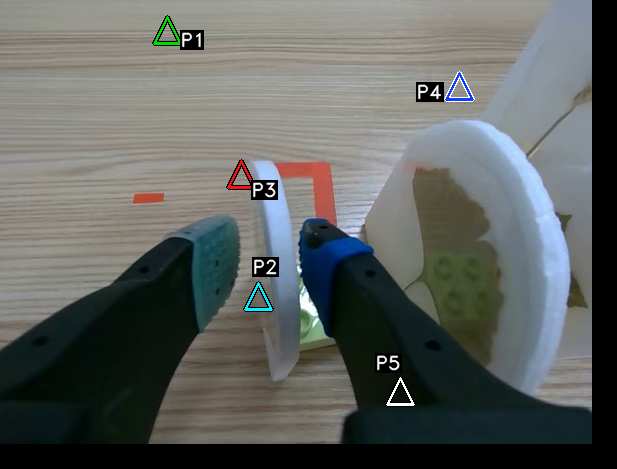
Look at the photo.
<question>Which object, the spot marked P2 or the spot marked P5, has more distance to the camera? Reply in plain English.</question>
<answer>Looks like the spot marked P2.</answer>
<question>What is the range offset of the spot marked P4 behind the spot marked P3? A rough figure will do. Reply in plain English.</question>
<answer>It's 43 mm farther away.</answer>
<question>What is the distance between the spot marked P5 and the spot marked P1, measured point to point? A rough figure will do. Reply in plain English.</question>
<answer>I get 271 mm.</answer>
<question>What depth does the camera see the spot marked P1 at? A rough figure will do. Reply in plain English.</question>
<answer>It's 250 mm away.</answer>
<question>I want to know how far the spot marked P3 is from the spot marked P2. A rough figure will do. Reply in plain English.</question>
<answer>Close to 69 mm.</answer>
